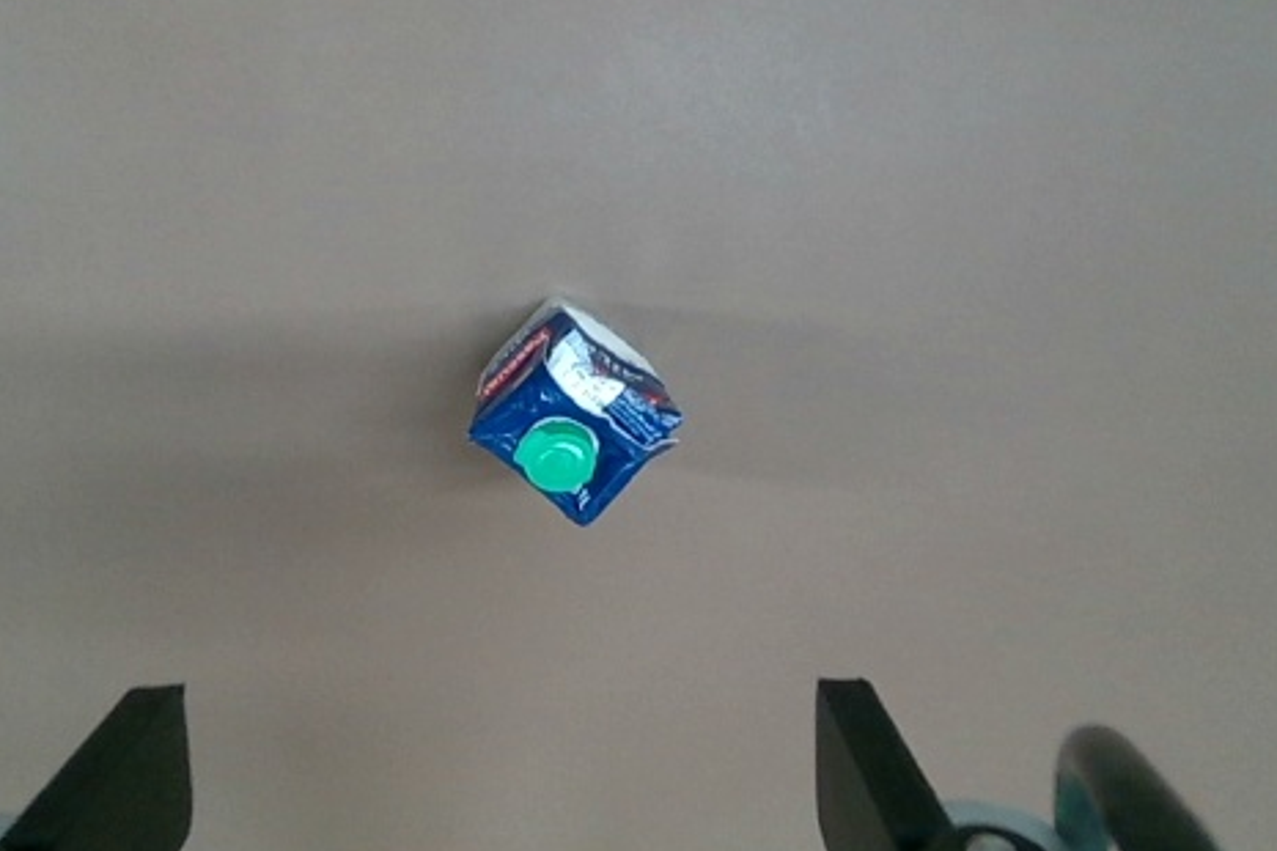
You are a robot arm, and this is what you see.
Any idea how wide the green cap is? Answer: 3.2 cm
